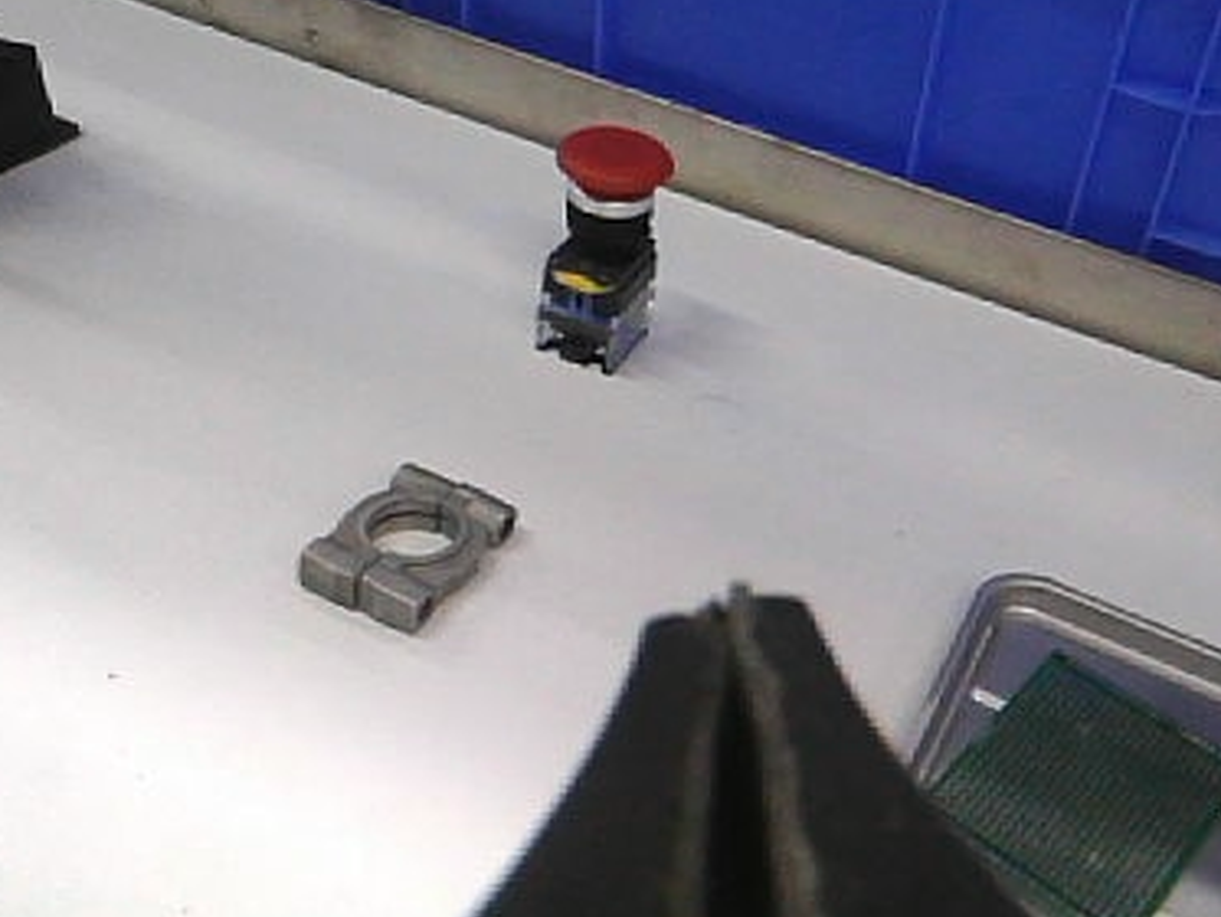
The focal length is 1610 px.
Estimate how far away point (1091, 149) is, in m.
0.582
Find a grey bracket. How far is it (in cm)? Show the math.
Position in the image: (459, 522)
Endpoints: (343, 607), (464, 486)
Size in pixels = sqrt((464 - 343)**2 + (607 - 486)**2) = 171 px
True size ~ 5.0 cm
Distance = focal length * true size / size in pixels = 1610 * 5.0 / 171 = 47.1 cm
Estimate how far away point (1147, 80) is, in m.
0.559
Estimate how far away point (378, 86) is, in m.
0.701
